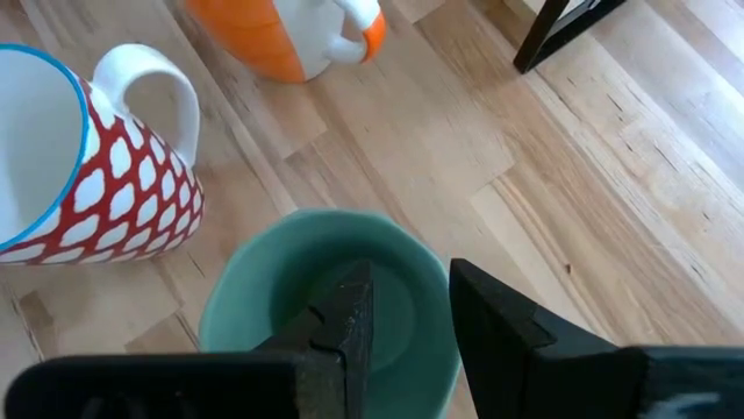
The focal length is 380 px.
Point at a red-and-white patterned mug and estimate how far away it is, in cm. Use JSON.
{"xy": [101, 193], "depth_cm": 14.4}
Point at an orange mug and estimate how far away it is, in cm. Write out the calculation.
Pixel: (280, 34)
Edge pixels: (219, 41), (381, 41)
Size in pixels = 381 - 219 = 162 px
Real size ≈ 8.1 cm
Distance from the camera = focal length · real size / size in pixels = 380 · 8.1 / 162 = 19.0 cm
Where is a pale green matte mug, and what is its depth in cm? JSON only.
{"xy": [283, 269], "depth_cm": 16.4}
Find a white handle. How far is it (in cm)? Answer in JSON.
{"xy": [133, 62], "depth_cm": 15.4}
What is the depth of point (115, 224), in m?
0.159
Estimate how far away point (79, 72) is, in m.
0.264
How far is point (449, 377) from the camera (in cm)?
12.2
